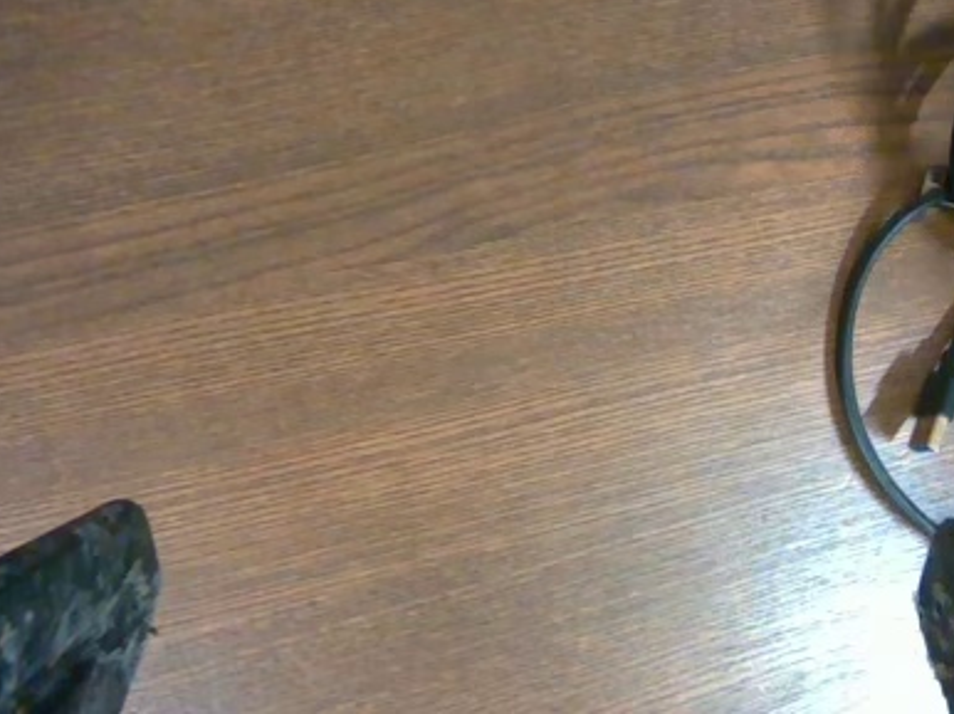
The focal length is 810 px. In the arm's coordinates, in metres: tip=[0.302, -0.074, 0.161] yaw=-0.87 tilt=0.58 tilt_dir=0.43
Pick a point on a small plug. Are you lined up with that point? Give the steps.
Small plug: at (945, 381)
Going straight down, the gripper lands at: (459, 424)
Error right in the picture ≈ 0.175 m
Error up in the picture ≈ 0.016 m
Picture right, in the arm's axes = (cos(yaw), sin(yaw)) = (cos(-0.87), sin(-0.87)) = (0.645, -0.764)
Picture up, in the arm's axes = (-sin(yaw), cos(yaw)) = (0.764, 0.645)
Move = error right × picture right + error up × picture up = 0.175 × (0.645, -0.764) + 0.016 × (0.764, 0.645) = (0.125, -0.123) m
Target = tip + move = (0.302, -0.074) + (0.125, -0.123) = (0.427, -0.197) m
Distance to move = √(0.125² + (-0.123)²) = 0.175 m
Lined up (within 0.02 m)? 0.175 ≥ 0.02, so no
